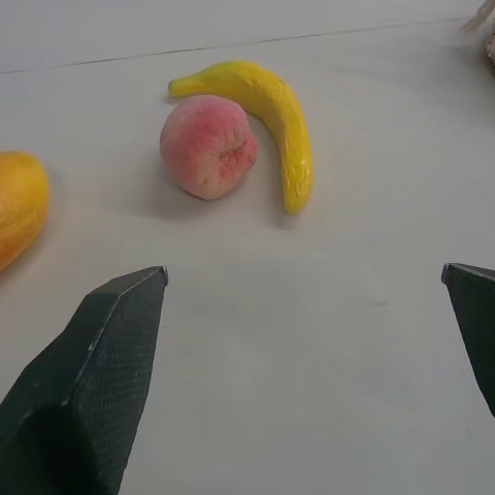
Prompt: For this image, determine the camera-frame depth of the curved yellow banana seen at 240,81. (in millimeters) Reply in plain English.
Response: The depth of the curved yellow banana seen at 240,81 is 285 mm.

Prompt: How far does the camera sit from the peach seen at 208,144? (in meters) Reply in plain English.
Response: The peach seen at 208,144 has a depth from the camera of 0.218 m.

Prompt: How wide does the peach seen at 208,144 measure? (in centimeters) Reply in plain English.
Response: Side to side, the width of the peach seen at 208,144 is about 5.3 cm.

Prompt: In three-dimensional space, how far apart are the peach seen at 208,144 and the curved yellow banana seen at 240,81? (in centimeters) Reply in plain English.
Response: The peach seen at 208,144 and the curved yellow banana seen at 240,81 sit about 9.3 cm from each other.

